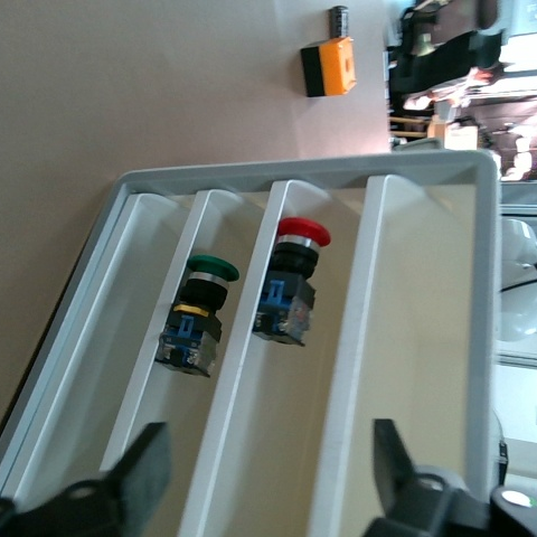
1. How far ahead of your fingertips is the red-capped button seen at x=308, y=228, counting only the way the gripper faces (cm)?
I'd say 12.1 cm.
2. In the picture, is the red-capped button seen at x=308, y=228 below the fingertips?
No.
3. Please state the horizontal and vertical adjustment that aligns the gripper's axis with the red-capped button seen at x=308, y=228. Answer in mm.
It's 15 mm to the right and 80 mm up in the gripper's frame.
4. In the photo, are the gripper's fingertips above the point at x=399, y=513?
Yes.
